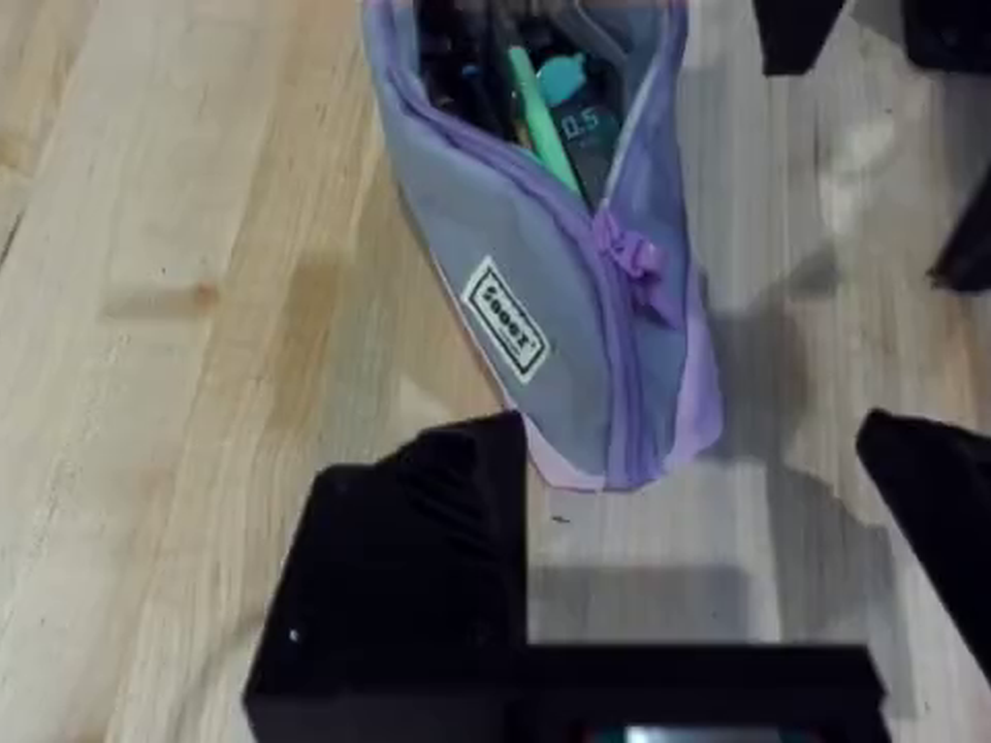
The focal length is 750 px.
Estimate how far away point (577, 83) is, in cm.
29.8
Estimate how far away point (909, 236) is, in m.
0.323
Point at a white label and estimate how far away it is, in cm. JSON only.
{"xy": [502, 320], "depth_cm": 24.7}
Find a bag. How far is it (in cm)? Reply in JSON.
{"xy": [560, 289], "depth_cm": 22.1}
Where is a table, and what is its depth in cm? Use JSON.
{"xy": [96, 353], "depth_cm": 29.2}
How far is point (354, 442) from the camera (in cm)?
28.4
